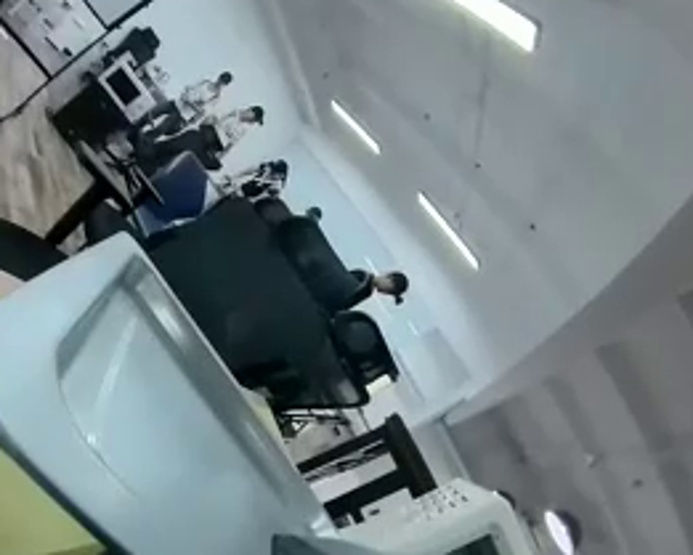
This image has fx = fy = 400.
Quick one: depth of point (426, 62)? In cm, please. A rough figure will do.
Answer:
464 cm.
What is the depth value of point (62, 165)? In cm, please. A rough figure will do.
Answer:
229 cm.
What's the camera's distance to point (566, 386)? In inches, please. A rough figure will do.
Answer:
190 in.
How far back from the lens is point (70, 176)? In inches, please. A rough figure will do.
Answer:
92 in.
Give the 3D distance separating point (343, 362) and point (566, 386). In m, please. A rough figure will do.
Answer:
4.29 m.
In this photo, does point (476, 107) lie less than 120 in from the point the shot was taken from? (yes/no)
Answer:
No.
